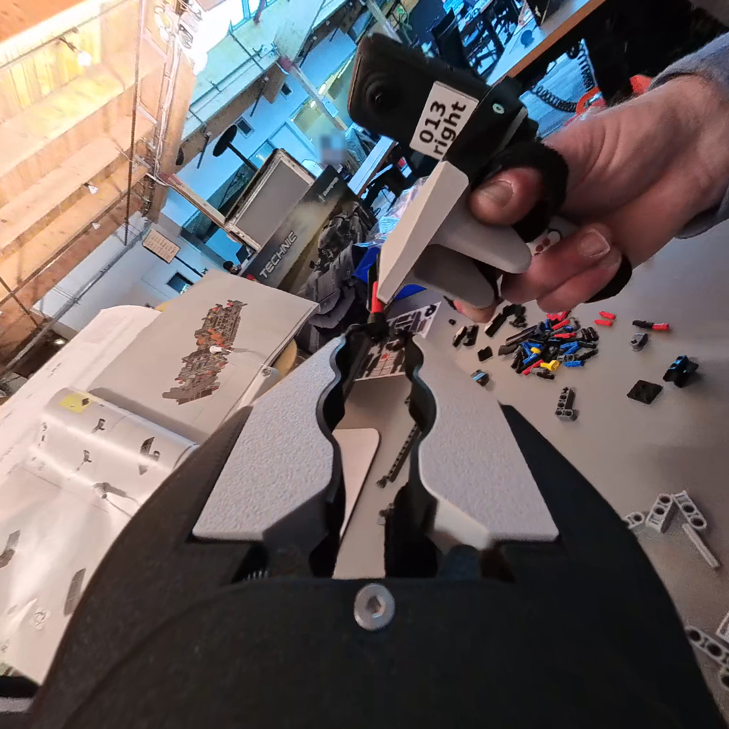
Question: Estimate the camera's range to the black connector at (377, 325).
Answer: 0.129m

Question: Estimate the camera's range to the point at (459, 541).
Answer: 0.064m

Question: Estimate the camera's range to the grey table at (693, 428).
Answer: 0.216m

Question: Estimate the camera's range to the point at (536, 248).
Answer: 0.185m

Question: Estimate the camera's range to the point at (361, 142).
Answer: 4.950m

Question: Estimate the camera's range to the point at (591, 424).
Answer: 0.267m

